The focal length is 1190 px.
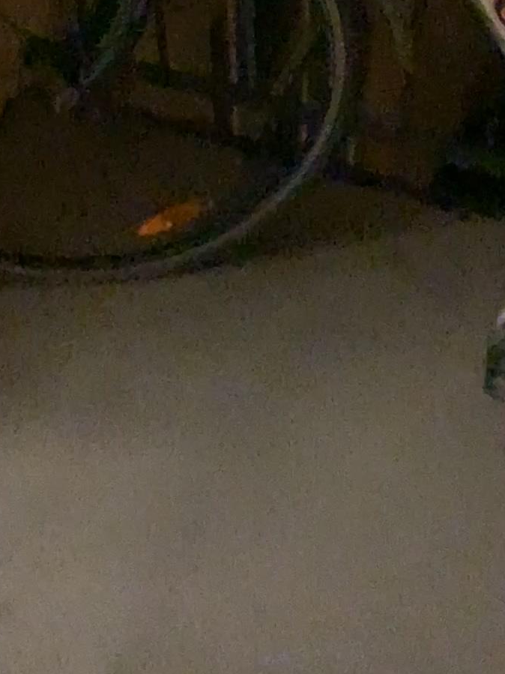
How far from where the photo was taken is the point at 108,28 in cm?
131

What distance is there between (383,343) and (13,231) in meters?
0.54

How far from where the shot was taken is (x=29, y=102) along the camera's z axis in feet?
6.06

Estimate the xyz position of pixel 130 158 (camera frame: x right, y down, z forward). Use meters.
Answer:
(-0.18, -0.27, 1.77)

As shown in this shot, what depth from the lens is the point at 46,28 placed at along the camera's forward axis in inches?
72.9

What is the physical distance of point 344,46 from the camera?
1.35m

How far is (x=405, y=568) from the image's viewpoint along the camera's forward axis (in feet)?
4.38

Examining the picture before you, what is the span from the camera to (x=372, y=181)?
173cm

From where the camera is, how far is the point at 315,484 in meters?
1.41

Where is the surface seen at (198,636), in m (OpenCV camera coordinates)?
(-0.06, 0.32, 1.29)

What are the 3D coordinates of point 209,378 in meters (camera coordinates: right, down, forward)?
(-0.05, 0.05, 1.51)

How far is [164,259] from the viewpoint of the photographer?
64.1 inches

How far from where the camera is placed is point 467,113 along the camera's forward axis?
1.72 metres
